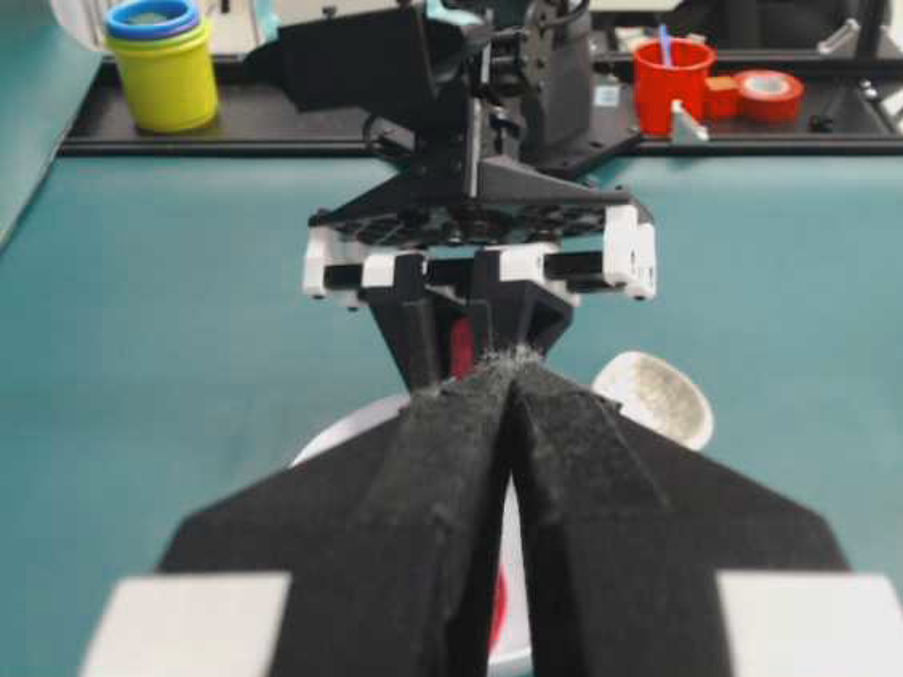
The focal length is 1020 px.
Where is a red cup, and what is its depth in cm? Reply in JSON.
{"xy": [671, 77], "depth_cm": 83.2}
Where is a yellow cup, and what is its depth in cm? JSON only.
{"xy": [159, 64], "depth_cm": 80.5}
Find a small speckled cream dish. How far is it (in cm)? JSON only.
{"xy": [655, 392], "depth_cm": 54.4}
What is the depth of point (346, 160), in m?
0.797
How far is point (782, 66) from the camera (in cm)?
94.1
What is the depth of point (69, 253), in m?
0.685
